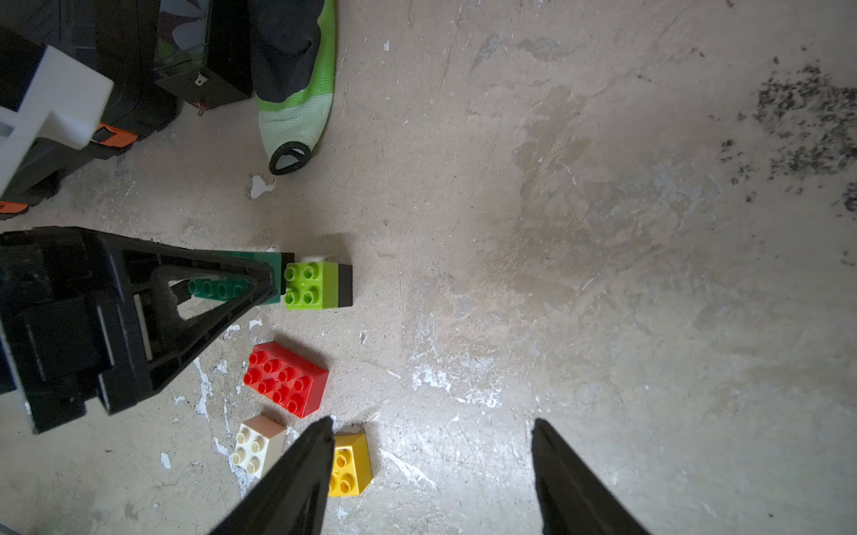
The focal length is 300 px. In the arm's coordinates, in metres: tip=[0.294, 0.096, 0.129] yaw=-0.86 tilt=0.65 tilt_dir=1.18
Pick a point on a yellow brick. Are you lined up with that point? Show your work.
Yellow brick: pixel (352, 471)
Going straight down, the gripper lands at: (484, 364)
Offset right in the image: about -0.091 m
Offset up in the image: about -0.072 m
Image right, in the arm's axes = (cos(yaw), sin(yaw)) = (cos(-0.86), sin(-0.86)) = (0.652, -0.758)
Image up, in the arm's axes = (-sin(yaw), cos(yaw)) = (0.758, 0.652)
Move = offset right * image right + offset up * image up = -0.091 * (0.652, -0.758) + (-0.072) * (0.758, 0.652) = (-0.114, 0.022) m
New position = tip + move = (0.294, 0.096) + (-0.114, 0.022) = (0.180, 0.118) m
Distance to move = sqrt((-0.114)^2 + 0.022^2) = 0.116 m
Lined up (within 0.02 m)? 0.116 >= 0.02, so no
